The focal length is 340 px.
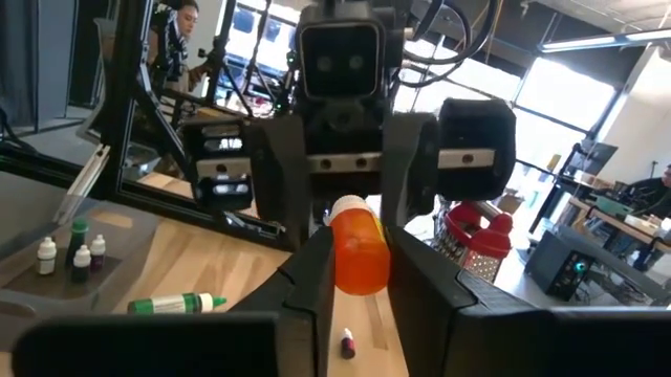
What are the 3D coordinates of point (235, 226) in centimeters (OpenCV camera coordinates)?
(-19.2, 8.2, 67.1)

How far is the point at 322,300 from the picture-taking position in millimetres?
69

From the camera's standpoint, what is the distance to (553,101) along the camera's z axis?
4.405 metres

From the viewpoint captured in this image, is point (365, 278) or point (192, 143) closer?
point (365, 278)

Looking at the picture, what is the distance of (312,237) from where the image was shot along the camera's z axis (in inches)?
3.78

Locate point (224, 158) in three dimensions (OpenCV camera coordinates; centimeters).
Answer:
(-6.2, -1.5, 19.7)

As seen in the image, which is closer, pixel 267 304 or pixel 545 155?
pixel 267 304

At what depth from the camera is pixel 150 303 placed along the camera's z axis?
0.408m

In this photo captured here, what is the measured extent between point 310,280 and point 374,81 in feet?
0.510

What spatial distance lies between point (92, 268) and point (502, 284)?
10.378 ft

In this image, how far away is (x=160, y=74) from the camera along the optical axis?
1.759 m

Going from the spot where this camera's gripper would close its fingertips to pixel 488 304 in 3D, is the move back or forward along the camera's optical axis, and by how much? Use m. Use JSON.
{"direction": "back", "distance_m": 0.050}

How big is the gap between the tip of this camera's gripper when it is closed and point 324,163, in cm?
9.6

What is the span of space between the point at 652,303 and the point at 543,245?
0.861 m

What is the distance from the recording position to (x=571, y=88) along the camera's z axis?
4.336 m

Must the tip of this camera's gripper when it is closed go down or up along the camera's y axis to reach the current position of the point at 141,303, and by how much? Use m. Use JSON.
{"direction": "down", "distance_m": 0.123}

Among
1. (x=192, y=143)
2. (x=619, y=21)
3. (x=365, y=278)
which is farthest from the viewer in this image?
(x=619, y=21)

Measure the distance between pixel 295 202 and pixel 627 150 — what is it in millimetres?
5390

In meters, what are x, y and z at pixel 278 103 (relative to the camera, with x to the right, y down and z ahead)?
(-0.291, -0.435, 1.811)

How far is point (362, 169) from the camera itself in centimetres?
19.7

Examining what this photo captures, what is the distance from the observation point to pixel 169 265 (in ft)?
1.752

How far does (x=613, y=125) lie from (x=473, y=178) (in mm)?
5246

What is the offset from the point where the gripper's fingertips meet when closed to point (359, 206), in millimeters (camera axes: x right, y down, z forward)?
(-2, -11, 7)

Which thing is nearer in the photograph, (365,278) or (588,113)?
(365,278)

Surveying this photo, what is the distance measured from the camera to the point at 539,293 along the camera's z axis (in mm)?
2994

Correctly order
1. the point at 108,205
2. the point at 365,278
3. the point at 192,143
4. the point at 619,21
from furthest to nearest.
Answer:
1. the point at 619,21
2. the point at 108,205
3. the point at 192,143
4. the point at 365,278

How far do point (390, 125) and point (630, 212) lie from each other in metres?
3.634
